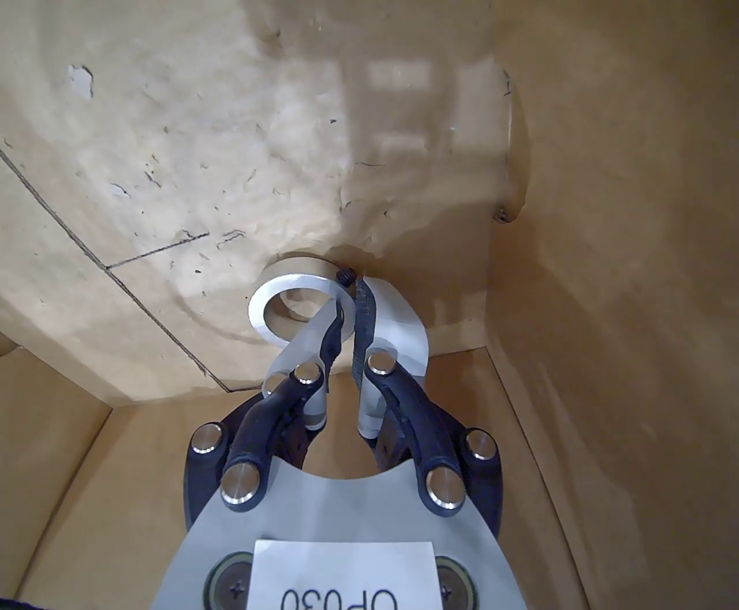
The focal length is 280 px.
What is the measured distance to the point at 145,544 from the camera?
0.482ft

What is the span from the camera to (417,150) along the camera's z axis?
0.334 ft

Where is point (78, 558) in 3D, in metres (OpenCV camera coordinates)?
(-0.162, 0.156, 0.147)

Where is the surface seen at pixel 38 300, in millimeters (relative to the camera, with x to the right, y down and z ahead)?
(-173, 1, 146)

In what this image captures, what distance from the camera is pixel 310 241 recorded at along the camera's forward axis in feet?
0.41

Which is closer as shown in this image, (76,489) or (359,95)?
(359,95)

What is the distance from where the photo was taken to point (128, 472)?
0.18m

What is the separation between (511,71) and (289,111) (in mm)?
75

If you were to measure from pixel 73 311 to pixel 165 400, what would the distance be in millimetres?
93

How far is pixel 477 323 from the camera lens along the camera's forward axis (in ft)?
0.53

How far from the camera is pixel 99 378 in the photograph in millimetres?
194

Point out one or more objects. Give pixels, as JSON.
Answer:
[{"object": "metal ring", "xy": [294, 281]}]

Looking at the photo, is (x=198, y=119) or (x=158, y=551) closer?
(x=198, y=119)

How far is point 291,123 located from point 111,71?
0.06 metres

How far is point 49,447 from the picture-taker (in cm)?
17.6

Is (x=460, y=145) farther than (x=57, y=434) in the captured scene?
No

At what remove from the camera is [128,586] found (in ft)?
0.44

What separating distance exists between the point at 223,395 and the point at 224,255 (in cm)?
12.0
